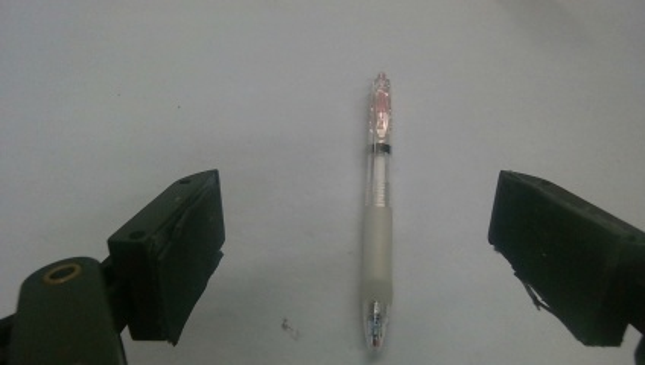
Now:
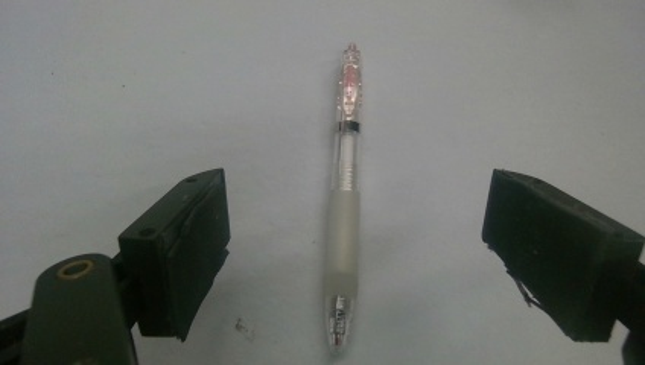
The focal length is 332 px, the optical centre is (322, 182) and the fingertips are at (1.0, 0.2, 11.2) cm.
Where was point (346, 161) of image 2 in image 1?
[379, 180]
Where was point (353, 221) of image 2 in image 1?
[387, 234]
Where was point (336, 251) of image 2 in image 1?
[372, 261]
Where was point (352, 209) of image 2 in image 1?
[385, 223]
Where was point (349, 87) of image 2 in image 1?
[380, 113]
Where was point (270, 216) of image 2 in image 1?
[309, 228]
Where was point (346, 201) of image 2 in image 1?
[379, 216]
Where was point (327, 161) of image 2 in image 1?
[361, 180]
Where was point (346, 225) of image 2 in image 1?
[380, 238]
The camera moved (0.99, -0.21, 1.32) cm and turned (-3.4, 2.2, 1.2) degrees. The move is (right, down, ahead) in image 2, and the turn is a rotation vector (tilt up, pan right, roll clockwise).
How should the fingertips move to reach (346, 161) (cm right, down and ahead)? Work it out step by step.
In image 1: (379, 180)
Lens distortion: small
Without the rotation = (379, 180) rotated by (3.4, -2.2, -1.2) degrees = (366, 159)
Parallax in x = 366 - 346 = 20 px
Pixels from centre = 366 - 322 = 44 px
Depth = (focal length × move right - pixels from centre × move ahead) / parallax = (332 × 0.99 - 44 × 1.32) / 20 = (328.68 - 58.08) / 20 = 270.6 / 20 = 13.5 cm
Right of the camera = (x - centre x) × depth / focal length = (346 - 322) × 13.5 / 332 = 1.0 cm
Down from the camera = (y - centre y) × depth / focal length = (161 - 182) × 13.5 / 332 = -0.9 cm
From the fingertips = (right, down, depth) - fingertips = (1.0, -0.9, 13.5) - (1.0, 0.2, 11.2) = (0.0, -1.1, 2.3) cm
Would closing now pinch that exact spot? no
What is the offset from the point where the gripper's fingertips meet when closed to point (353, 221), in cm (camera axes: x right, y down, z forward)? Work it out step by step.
In image 1: (387, 234)
Lens distortion: small
Without the rotation = (387, 234) rotated by (3.4, -2.2, -1.2) degrees = (374, 212)
Parallax in x = 374 - 353 = 21 px
Pixels from centre = 374 - 322 = 52 px
Depth = (focal length × move right - pixels from centre × move ahead) / parallax = (332 × 0.99 - 52 × 1.32) / 21 = (328.68 - 68.64) / 21 = 260.04 / 21 = 12.4 cm
Right of the camera = (x - centre x) × depth / focal length = (353 - 322) × 12.4 / 332 = 1.2 cm
Down from the camera = (y - centre y) × depth / focal length = (221 - 182) × 12.4 / 332 = 1.5 cm
From the fingertips = (right, down, depth) - fingertips = (1.2, 1.5, 12.4) - (1.0, 0.2, 11.2) = (0.2, 1.3, 1.2) cm
Would closing now pinch that exact spot? maybe
